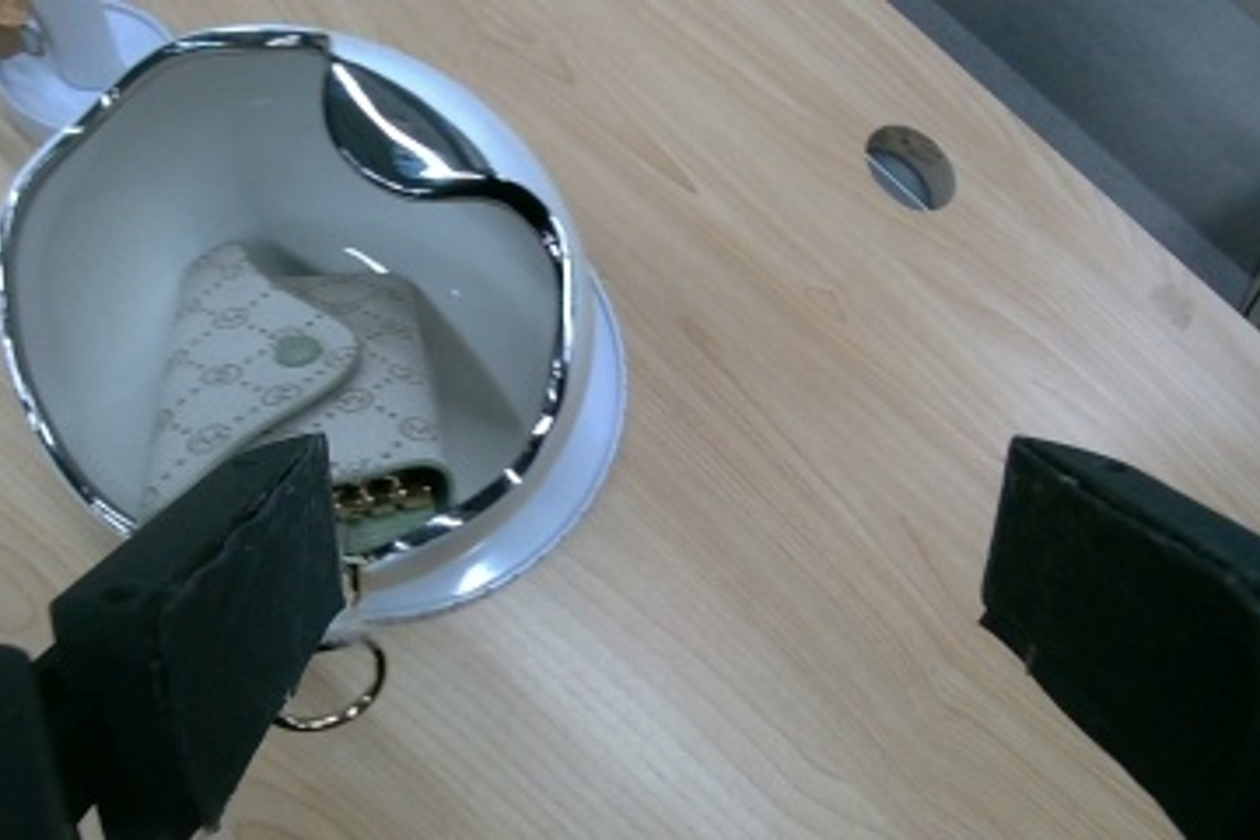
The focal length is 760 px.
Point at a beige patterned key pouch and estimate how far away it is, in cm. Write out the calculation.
Position in the image: (299, 358)
Opposite edges: (166, 377), (438, 424)
Apparent size = √((438 − 166)² + (424 − 377)²) = 276 px
True size ≈ 6.5 cm
Distance from the camera = focal length × true size / apparent size = 760 × 6.5 / 276 = 17.9 cm
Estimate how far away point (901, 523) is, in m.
0.29
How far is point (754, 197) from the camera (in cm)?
33.1
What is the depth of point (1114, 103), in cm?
134.2
